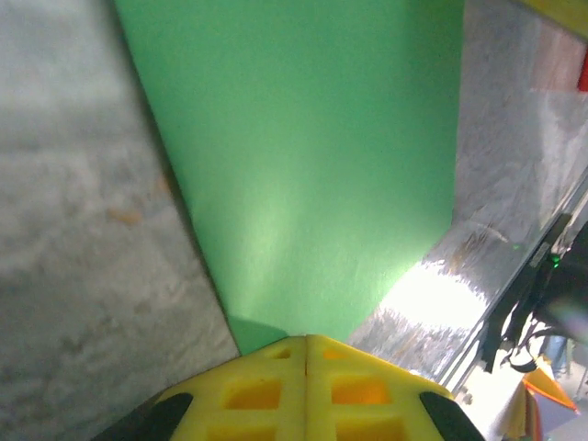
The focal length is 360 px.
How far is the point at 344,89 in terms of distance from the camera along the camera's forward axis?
76 mm

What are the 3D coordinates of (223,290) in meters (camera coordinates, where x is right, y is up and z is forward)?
(-0.014, -0.013, 0.069)

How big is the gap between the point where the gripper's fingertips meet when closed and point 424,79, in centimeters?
8.1

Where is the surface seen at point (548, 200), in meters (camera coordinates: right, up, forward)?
(0.208, 0.017, 0.298)

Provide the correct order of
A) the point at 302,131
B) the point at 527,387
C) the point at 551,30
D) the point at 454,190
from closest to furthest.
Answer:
the point at 302,131, the point at 454,190, the point at 551,30, the point at 527,387

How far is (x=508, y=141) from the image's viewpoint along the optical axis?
17.0 centimetres

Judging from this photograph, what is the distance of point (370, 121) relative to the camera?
8.7 centimetres

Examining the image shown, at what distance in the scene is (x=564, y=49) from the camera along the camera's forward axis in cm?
19.2

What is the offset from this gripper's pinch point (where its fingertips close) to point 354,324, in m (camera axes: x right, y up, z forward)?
(0.016, 0.003, 0.019)

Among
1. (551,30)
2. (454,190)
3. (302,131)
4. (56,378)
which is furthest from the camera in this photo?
(551,30)

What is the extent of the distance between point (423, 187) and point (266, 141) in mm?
70

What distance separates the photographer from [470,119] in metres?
0.130

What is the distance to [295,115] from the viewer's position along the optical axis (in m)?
0.069

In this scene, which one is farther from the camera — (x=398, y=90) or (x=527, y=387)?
(x=527, y=387)

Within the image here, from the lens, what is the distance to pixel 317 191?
8.0cm

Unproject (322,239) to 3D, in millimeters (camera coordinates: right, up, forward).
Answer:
(6, -4, 87)

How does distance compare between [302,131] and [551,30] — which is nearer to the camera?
[302,131]

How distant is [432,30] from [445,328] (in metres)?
0.148

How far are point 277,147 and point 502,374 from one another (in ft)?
1.559

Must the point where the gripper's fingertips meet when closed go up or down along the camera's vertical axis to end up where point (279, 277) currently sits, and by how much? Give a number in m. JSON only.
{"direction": "up", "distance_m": 0.023}

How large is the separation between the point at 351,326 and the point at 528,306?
0.272 metres

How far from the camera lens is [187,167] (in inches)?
2.20

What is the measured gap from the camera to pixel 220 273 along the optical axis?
67 mm

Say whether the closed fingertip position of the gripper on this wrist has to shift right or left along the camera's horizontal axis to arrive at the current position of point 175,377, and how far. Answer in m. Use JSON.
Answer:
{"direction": "left", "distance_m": 0.024}

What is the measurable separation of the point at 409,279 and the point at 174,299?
0.095m

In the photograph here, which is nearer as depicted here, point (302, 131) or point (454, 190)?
point (302, 131)

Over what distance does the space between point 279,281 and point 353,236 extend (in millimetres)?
26
